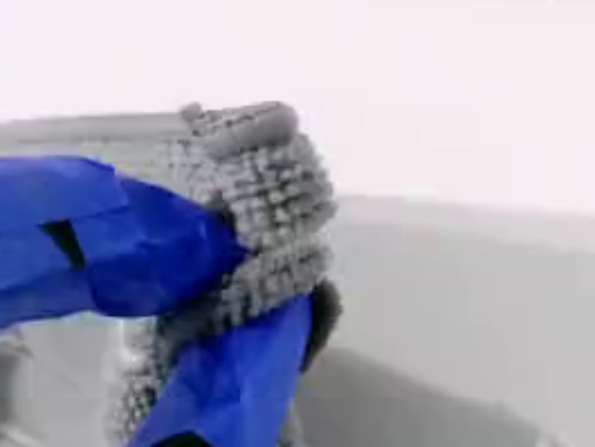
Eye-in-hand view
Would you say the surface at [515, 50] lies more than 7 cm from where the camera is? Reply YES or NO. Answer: YES
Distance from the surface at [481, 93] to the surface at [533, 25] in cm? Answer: Approximately 1.4 cm.
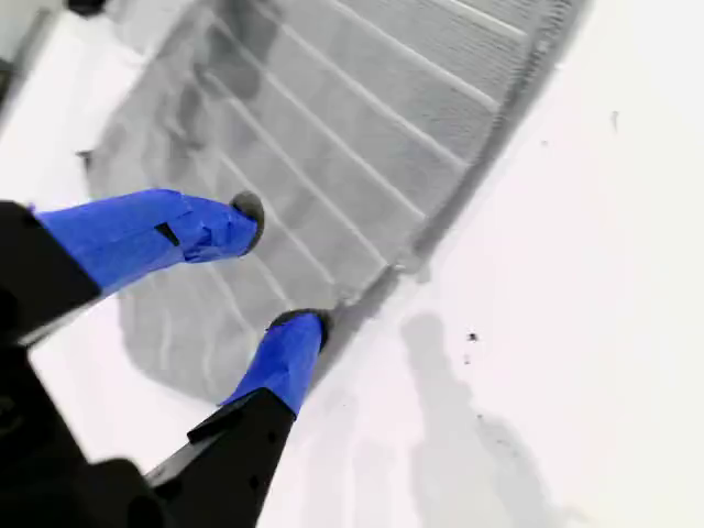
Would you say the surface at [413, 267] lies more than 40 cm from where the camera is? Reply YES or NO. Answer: NO
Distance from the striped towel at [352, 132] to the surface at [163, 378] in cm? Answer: Approximately 17.6 cm.
